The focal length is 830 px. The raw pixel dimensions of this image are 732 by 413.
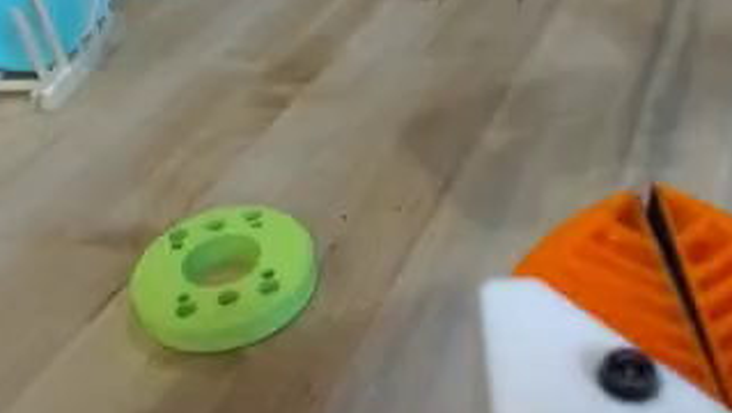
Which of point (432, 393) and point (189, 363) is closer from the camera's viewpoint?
point (432, 393)

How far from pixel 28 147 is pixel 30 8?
0.360ft

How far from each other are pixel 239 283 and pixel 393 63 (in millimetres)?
248

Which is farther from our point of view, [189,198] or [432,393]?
[189,198]

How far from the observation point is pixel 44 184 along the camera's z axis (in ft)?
1.758

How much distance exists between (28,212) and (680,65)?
42.0cm

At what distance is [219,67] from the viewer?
62.3 centimetres

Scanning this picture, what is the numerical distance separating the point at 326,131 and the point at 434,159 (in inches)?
3.14

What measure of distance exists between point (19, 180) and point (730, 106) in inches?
17.45

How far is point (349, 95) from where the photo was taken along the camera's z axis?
569 millimetres

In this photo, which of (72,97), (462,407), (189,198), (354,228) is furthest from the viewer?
(72,97)

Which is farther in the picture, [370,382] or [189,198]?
[189,198]

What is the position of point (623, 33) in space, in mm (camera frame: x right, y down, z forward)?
(186, -125, 584)

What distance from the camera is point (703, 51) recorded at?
550mm

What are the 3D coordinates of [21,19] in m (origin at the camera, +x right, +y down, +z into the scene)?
(-0.239, -0.131, 0.604)

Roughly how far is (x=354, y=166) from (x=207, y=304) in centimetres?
14.1

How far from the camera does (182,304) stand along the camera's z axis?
405 mm

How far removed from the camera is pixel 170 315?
1.308 feet

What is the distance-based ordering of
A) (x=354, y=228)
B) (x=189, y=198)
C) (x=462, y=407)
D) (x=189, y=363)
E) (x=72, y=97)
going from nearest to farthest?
(x=462, y=407) < (x=189, y=363) < (x=354, y=228) < (x=189, y=198) < (x=72, y=97)

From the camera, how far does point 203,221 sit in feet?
1.474

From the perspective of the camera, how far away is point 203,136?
55.3 centimetres

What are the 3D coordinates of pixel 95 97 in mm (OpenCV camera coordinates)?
(-191, -78, 615)

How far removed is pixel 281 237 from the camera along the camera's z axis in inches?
16.95
